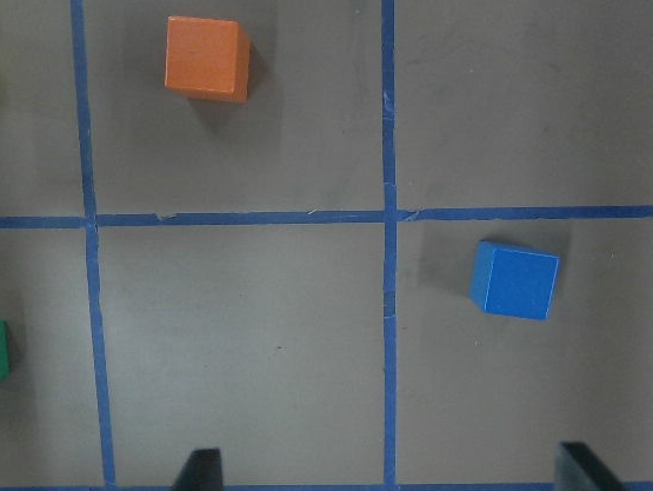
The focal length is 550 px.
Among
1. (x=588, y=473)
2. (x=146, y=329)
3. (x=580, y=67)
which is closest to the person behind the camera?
(x=588, y=473)

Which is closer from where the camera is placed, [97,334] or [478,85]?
[478,85]

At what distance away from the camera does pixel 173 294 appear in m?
0.46

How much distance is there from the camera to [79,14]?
43.5 cm

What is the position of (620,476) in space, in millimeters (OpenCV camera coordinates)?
(255, 200, 459)

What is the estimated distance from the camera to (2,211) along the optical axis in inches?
17.98

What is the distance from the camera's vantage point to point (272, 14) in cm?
42.9

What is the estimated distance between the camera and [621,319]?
0.44m

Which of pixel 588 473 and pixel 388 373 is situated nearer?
pixel 588 473

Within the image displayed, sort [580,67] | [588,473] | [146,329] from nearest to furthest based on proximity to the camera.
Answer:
1. [588,473]
2. [580,67]
3. [146,329]

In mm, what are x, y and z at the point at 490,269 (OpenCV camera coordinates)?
(120, 17, 398)

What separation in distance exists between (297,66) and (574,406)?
362 millimetres

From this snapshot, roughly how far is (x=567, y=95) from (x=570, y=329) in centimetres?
18.8

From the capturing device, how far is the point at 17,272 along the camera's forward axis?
1.516 feet

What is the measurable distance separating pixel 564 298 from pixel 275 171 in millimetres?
258

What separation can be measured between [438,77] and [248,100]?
0.491ft

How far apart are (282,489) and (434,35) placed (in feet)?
1.30

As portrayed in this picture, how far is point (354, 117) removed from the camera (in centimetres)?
43.5

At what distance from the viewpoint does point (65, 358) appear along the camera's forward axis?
0.47 m

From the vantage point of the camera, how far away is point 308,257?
0.45 metres

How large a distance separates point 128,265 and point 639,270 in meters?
0.42

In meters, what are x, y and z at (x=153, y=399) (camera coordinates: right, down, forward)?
(-0.148, 0.132, 0.470)

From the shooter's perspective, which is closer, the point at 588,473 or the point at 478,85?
the point at 588,473
